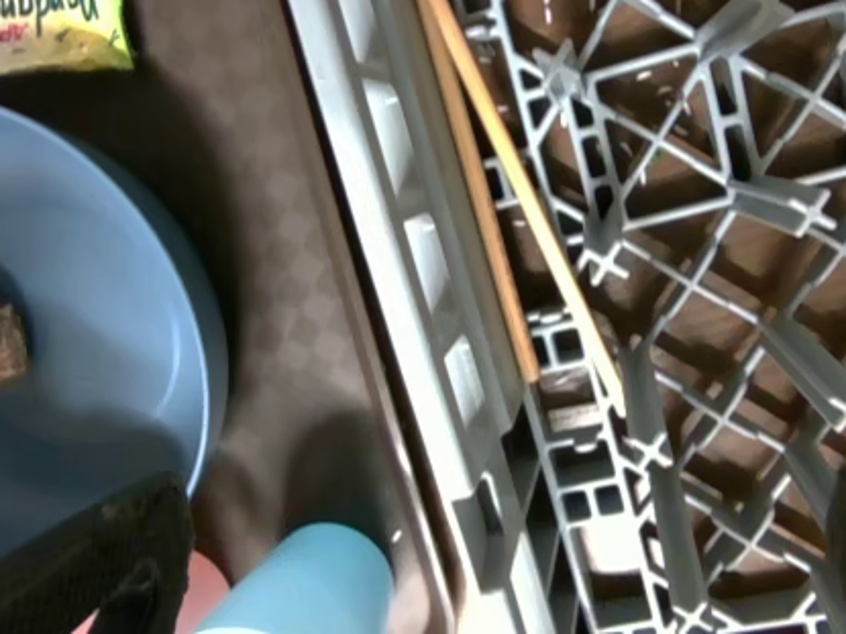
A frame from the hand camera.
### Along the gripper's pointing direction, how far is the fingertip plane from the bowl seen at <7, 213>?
20.1 centimeters

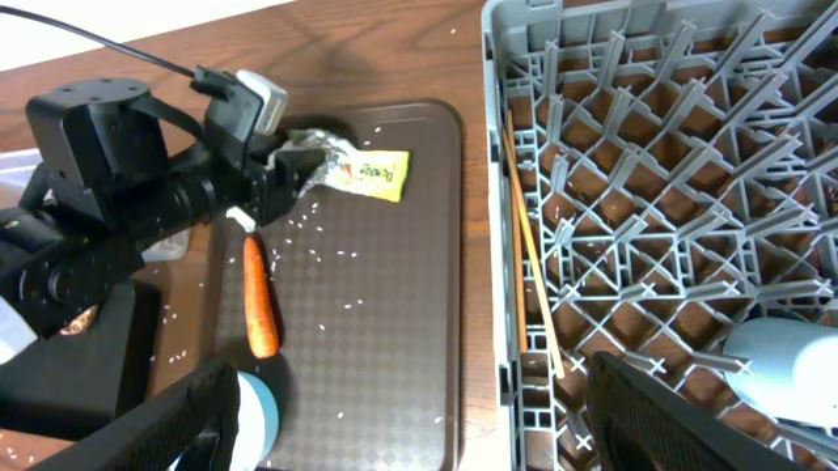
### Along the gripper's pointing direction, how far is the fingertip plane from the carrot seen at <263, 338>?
29.0 centimeters

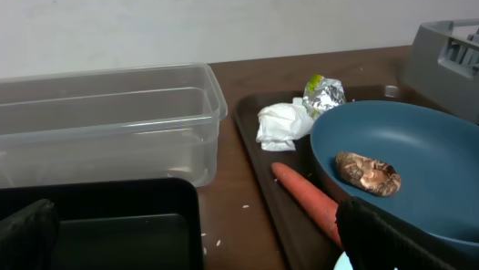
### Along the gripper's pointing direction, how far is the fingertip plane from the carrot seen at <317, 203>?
13.6 centimeters

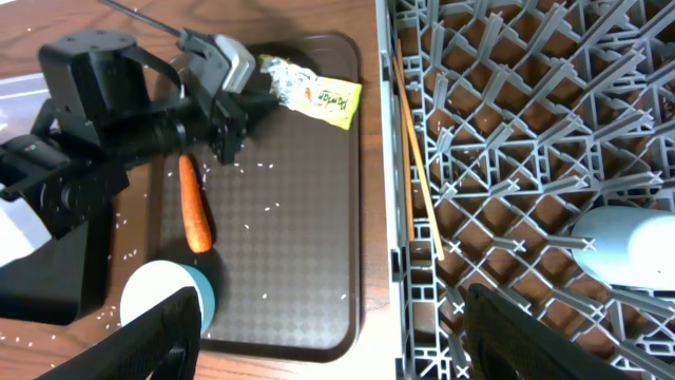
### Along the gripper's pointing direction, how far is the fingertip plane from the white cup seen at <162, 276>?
27.3 centimeters

